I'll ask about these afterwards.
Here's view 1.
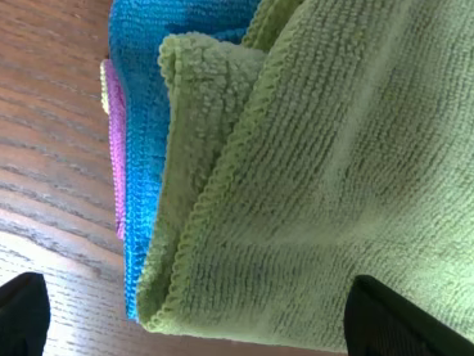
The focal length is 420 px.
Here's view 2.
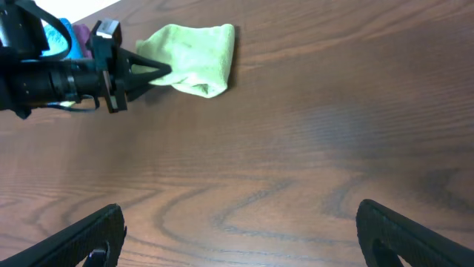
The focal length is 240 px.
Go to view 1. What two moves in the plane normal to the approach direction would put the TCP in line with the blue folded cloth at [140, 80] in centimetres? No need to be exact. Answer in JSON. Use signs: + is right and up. {"right_cm": -2, "up_cm": 3}
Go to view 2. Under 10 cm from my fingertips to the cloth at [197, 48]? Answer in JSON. {"value": false}
